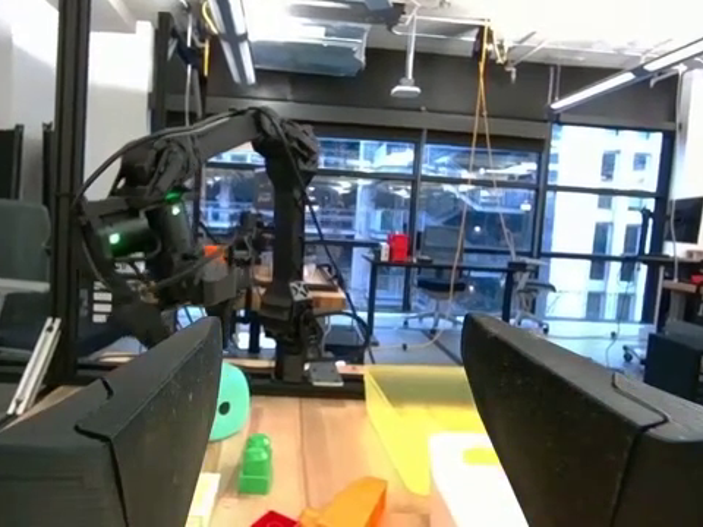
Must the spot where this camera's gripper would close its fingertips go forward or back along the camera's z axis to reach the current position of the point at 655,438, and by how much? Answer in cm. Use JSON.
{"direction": "back", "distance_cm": 4.9}

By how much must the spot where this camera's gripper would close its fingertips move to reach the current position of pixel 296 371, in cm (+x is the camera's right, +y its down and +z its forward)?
(-9.0, 15.5, 65.9)

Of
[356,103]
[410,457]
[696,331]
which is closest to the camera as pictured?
[410,457]

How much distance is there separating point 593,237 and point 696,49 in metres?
1.717

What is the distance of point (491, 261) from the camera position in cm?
447.2

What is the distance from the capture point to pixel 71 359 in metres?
0.711

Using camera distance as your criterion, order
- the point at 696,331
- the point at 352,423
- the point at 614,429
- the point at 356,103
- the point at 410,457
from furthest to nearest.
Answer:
the point at 356,103 > the point at 696,331 > the point at 352,423 > the point at 410,457 > the point at 614,429

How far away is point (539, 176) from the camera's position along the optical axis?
454.4 centimetres

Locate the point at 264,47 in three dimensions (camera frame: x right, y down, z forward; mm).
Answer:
(-698, -1722, 3752)

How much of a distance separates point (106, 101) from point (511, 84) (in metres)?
3.523

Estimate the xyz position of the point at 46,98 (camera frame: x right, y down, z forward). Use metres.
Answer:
(-2.491, -1.347, 3.666)

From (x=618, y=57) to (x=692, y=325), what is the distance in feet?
7.174

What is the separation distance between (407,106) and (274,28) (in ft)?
4.557

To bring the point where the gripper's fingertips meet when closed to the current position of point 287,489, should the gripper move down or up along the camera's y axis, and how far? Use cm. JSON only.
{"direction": "down", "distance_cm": 21.8}

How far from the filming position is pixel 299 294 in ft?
2.408

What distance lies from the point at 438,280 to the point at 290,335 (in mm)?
3744

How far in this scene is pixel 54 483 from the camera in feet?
0.145

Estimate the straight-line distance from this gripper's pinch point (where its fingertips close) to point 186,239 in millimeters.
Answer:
470

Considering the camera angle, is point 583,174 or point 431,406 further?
point 583,174

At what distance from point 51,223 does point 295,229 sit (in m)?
0.372

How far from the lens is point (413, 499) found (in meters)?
0.500

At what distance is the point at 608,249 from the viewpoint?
4673 mm

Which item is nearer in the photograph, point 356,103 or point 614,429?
point 614,429

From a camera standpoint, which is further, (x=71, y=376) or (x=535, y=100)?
(x=535, y=100)

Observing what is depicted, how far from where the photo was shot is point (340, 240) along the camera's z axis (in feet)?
13.773

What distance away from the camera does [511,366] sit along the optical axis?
9.0 centimetres

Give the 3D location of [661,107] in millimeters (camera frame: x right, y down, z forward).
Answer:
(2894, -1466, 4735)
